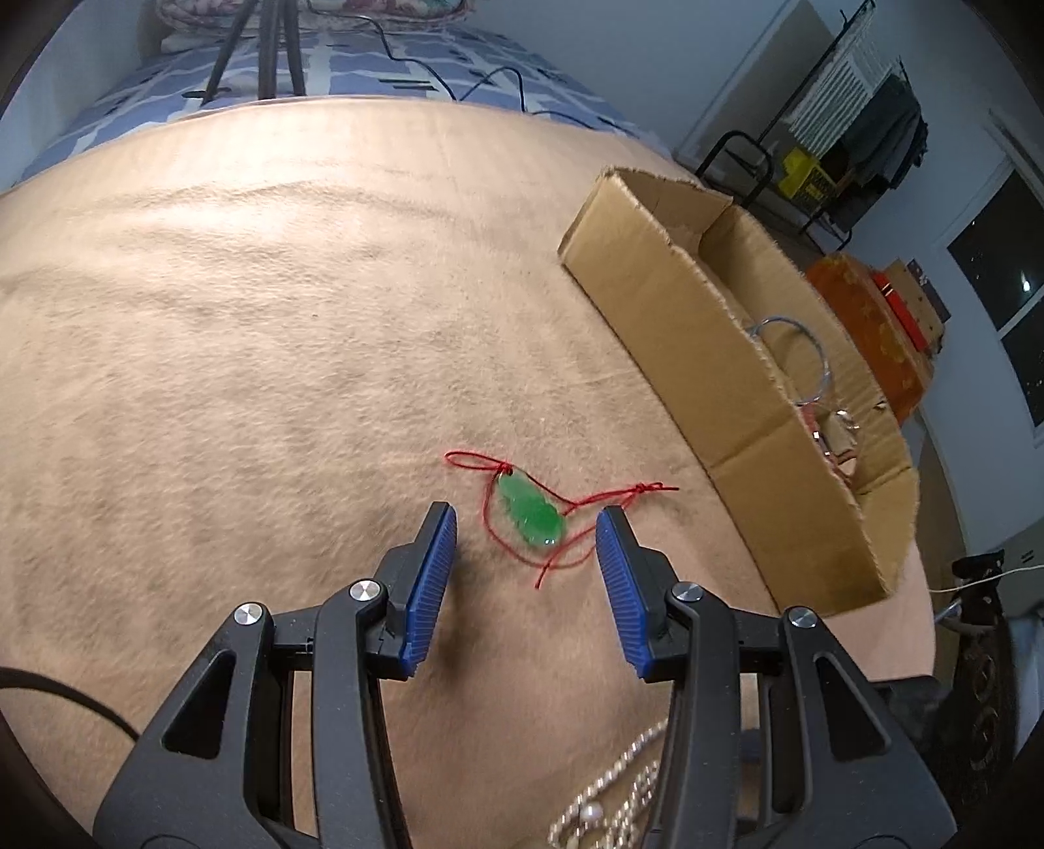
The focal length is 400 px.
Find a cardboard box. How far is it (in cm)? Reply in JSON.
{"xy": [676, 266], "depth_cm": 15.5}
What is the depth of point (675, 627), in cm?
6.9
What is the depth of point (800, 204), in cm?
157.1
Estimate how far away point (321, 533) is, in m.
0.111
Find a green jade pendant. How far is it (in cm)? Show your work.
Location: (541, 526)
Opposite edges: (499, 475), (557, 544)
Apparent span = sqrt((557 - 499)**2 + (544 - 475)**2) = 90 px
Physical span ~ 3.3 cm
Distance from the camera = focal length * physical span / apparent span = 400 * 3.3 / 90 = 14.7 cm
